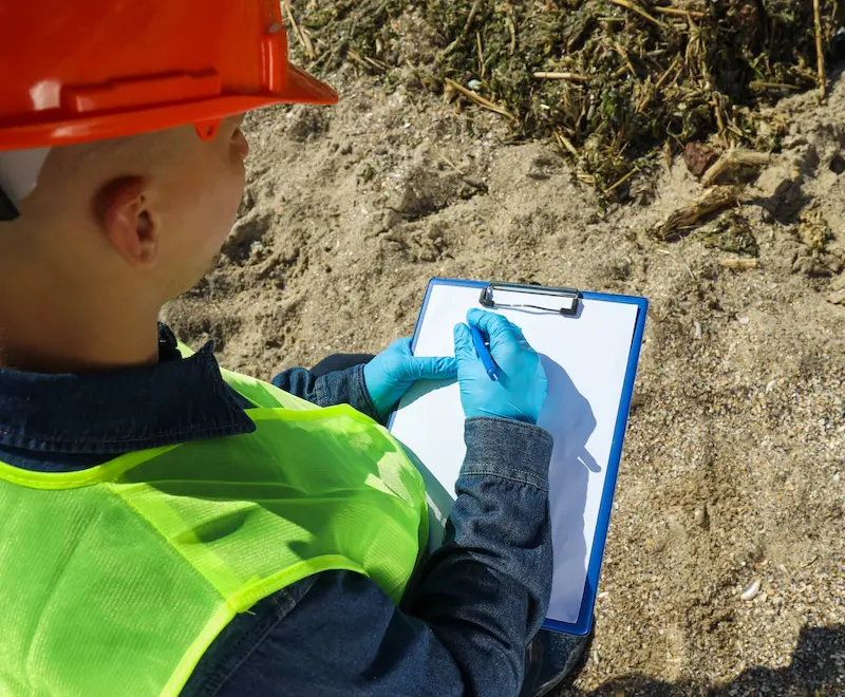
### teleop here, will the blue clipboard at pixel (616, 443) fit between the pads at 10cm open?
no

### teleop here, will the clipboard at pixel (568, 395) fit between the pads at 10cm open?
no

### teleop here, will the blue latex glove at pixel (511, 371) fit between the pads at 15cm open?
yes

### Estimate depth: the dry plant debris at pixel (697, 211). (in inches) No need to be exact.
58

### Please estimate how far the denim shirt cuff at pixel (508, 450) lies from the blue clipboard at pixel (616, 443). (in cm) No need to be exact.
12

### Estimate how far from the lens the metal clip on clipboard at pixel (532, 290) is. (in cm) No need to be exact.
117

